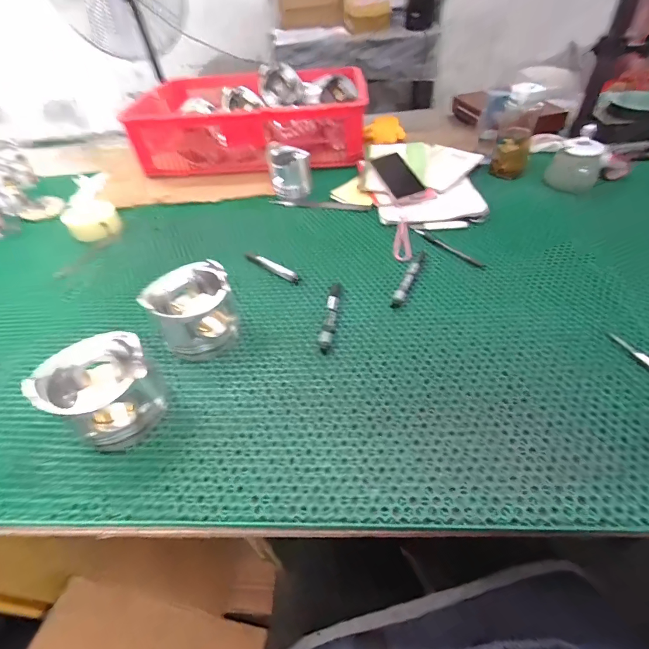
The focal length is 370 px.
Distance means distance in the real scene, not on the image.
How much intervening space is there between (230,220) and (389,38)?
5.118 ft

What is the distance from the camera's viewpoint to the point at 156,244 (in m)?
0.752

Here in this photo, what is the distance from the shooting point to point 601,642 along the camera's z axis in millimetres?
383

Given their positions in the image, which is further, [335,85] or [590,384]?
[335,85]

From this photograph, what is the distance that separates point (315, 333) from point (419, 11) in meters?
1.876

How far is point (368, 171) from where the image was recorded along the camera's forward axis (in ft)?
2.739

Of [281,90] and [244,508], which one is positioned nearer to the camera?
[244,508]

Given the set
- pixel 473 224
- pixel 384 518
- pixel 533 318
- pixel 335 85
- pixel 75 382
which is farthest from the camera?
pixel 335 85

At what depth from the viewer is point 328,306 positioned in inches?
22.72

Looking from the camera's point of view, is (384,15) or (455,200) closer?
(455,200)

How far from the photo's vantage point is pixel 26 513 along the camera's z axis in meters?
0.404

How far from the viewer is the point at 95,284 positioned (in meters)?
0.697

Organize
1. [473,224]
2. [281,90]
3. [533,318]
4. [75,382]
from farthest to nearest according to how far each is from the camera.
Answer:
1. [281,90]
2. [473,224]
3. [533,318]
4. [75,382]

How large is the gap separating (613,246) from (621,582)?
69.3cm

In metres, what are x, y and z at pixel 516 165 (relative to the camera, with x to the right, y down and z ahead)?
(0.448, -0.369, 0.844)

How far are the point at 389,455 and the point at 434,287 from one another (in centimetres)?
31.0

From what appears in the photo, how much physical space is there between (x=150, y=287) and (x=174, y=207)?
36.4 cm

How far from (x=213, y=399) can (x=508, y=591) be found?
1.437ft

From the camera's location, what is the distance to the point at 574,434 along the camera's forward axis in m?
0.414

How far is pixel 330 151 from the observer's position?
96.0 centimetres

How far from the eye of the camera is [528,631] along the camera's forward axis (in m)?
0.423

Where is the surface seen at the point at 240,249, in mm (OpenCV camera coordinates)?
(-164, -147, 726)

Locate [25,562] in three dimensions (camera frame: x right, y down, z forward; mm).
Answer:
(-482, 385, 606)
